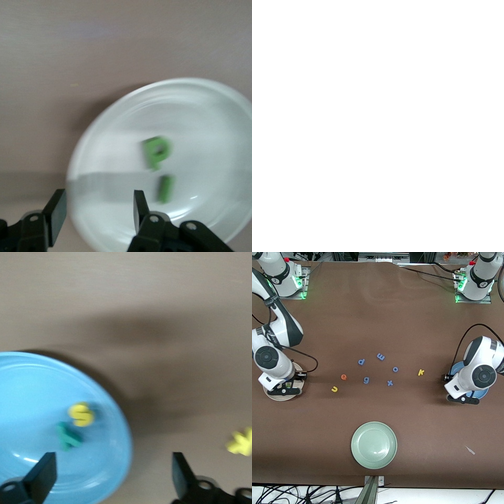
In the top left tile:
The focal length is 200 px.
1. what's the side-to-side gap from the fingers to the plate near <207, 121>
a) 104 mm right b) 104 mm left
a
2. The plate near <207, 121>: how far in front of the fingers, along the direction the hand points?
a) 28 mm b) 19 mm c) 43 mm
c
